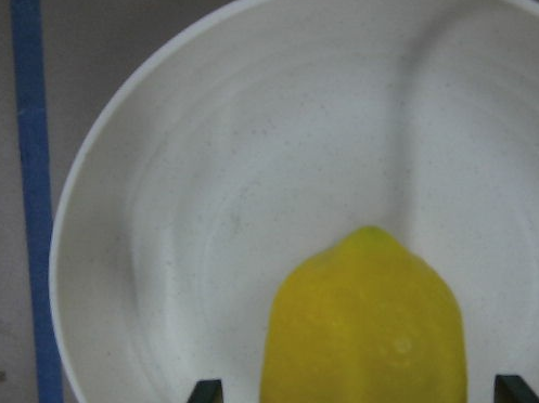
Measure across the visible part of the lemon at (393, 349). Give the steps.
Actual span ≈ 5.3 cm
Edge pixels: (265, 349), (463, 349)
Span in pixels = 463 - 265 = 198 px
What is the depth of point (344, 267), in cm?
13.0
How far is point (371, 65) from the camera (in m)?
0.150
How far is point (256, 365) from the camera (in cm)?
18.3
